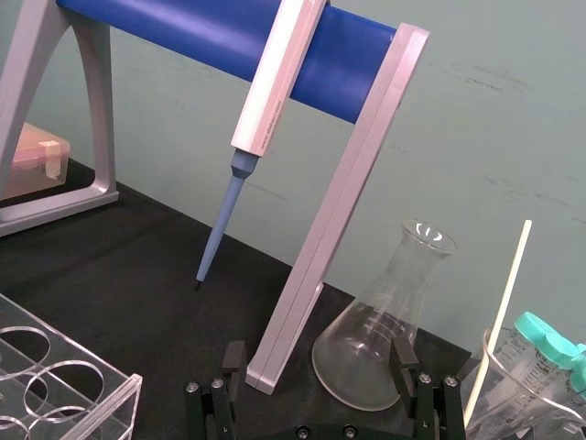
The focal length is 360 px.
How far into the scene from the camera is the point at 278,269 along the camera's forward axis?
435 millimetres

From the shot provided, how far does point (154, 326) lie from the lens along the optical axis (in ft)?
0.985

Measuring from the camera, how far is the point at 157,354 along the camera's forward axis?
27.7 cm

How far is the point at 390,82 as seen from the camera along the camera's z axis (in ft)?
0.769

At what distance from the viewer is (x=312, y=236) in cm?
25.4

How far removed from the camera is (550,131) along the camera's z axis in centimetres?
53.6

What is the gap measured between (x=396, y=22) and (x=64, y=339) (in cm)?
59.7

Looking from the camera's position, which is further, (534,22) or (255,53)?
(534,22)

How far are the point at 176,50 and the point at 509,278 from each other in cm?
31.3

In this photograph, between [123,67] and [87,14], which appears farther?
[123,67]

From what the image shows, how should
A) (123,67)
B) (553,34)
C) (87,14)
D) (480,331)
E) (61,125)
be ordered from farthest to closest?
1. (61,125)
2. (123,67)
3. (480,331)
4. (553,34)
5. (87,14)

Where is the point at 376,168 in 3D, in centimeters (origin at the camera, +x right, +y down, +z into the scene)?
(14.1, -10.1, 63.5)

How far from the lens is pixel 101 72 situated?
0.352m

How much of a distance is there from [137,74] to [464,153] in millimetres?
652

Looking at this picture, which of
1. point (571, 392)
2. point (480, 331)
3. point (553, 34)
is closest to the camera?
point (571, 392)

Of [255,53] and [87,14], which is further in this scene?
[87,14]

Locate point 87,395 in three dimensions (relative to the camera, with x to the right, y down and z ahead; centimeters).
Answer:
(-13.7, 11.1, 23.3)

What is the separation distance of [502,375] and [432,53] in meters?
0.489

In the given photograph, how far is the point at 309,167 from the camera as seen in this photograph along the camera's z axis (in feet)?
2.227

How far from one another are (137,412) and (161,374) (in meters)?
0.033

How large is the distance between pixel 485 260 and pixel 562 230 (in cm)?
12.2

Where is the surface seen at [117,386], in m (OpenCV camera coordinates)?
(-0.089, 0.080, 0.178)

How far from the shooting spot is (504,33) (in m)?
0.517
